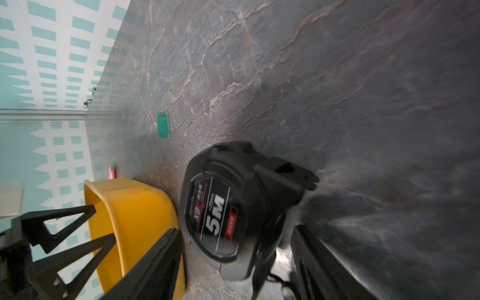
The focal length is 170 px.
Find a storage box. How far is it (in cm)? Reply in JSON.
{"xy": [135, 207], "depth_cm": 18.2}
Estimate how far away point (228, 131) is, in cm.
13.7
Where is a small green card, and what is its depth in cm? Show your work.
Pixel: (163, 125)
Edges: (161, 112), (164, 138)
Span in pixels = √((164 − 161)² + (138 − 112)²) = 26 px
Real span ≈ 3.1 cm
Distance from the camera = focal length × real span / span in pixels = 170 × 3.1 / 26 = 20.3 cm
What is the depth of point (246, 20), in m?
0.115
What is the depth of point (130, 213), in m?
0.176
